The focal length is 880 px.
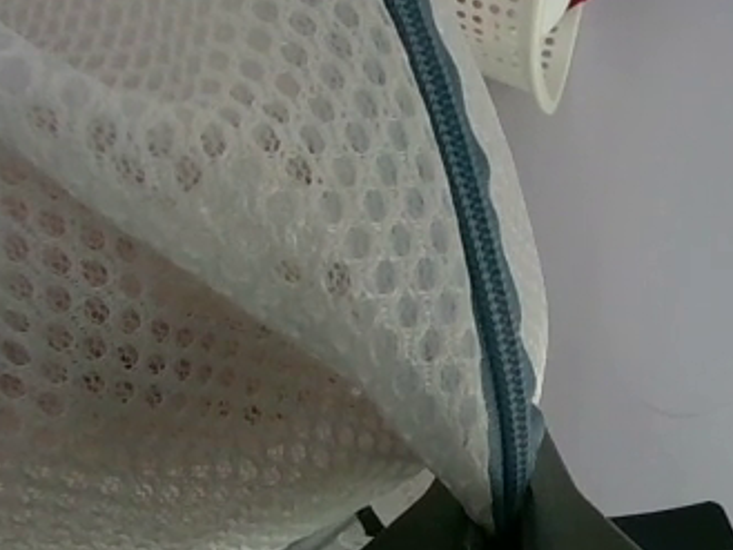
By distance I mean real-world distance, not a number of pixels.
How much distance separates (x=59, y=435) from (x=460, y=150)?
73mm

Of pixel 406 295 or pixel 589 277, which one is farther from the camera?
pixel 589 277

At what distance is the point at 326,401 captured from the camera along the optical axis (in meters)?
0.13

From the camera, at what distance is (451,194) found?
104mm

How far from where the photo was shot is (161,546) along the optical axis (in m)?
0.14

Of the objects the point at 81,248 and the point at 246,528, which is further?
the point at 246,528

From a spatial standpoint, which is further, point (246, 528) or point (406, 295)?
point (246, 528)

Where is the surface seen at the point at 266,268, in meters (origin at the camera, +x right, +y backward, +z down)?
(-0.011, -0.103, -0.001)

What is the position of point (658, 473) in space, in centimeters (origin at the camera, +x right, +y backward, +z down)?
(25.2, -72.3, 17.2)

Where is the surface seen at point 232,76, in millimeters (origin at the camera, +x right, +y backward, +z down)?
(-15, -108, -23)

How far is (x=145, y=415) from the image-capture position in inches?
5.32

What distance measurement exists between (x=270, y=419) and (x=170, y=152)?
49 mm

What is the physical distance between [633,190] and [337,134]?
0.68 metres

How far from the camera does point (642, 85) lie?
740mm

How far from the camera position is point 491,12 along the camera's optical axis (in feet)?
1.91

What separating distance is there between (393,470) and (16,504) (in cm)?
5.6

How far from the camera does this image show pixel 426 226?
103 millimetres

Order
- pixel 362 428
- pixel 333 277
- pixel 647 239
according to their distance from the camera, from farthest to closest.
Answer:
pixel 647 239, pixel 362 428, pixel 333 277

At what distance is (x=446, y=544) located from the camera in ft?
0.29

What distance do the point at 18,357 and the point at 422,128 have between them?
6.5 cm

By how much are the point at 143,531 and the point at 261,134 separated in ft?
0.24

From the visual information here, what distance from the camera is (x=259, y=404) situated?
0.14 meters

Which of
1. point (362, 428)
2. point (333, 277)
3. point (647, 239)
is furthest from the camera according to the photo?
point (647, 239)
